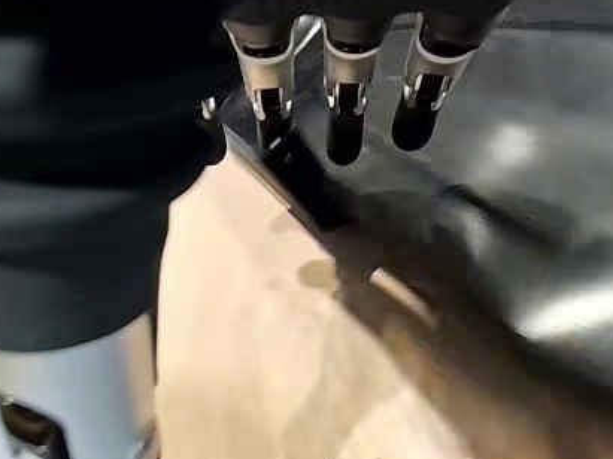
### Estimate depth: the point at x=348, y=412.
193 millimeters

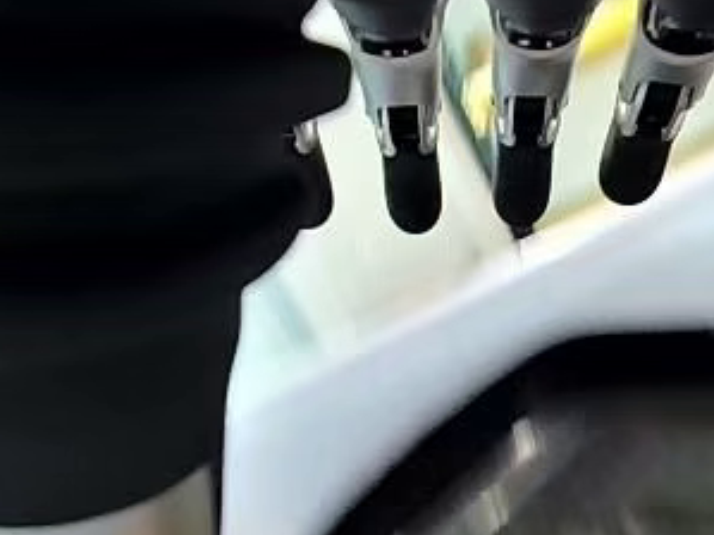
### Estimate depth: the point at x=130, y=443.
65 millimeters

